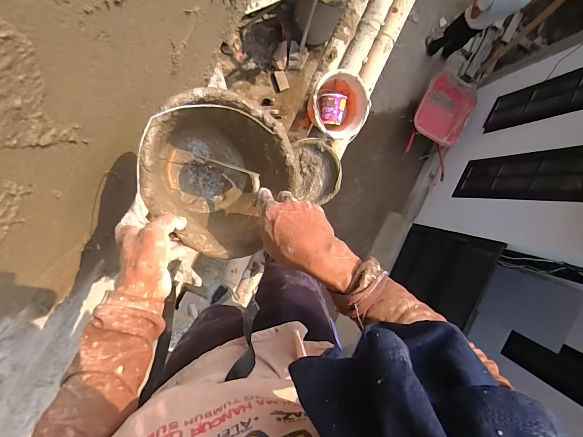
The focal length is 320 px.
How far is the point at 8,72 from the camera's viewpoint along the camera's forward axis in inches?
11.10

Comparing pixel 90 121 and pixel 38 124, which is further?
pixel 90 121

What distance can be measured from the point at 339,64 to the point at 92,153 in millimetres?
1139

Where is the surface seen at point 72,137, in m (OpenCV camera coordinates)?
(-0.283, -0.105, 0.415)

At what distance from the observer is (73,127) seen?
0.409 meters

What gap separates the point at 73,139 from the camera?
420 millimetres

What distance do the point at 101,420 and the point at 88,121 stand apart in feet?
1.200

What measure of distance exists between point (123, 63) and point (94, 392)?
1.382 feet

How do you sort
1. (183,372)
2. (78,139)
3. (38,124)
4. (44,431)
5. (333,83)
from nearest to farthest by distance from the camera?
(44,431) < (38,124) < (78,139) < (183,372) < (333,83)

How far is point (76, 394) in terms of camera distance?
330mm

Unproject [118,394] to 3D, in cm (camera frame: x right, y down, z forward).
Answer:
(-18.9, 19.3, 35.2)

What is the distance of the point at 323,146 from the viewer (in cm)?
120.5

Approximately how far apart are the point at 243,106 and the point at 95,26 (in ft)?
0.633

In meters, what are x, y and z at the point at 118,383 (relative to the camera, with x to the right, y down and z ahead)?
(-0.190, 0.182, 0.353)

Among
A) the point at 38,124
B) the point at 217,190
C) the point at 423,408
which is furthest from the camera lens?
the point at 217,190

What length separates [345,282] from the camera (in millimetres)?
386

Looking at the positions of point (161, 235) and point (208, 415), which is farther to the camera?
point (161, 235)

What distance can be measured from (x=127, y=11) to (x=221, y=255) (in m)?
0.349

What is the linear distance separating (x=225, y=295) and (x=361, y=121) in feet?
2.928

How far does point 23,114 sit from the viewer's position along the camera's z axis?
319mm

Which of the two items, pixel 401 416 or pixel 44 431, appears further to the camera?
pixel 44 431

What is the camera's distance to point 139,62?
1.633 feet

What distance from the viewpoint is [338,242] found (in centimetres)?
42.0
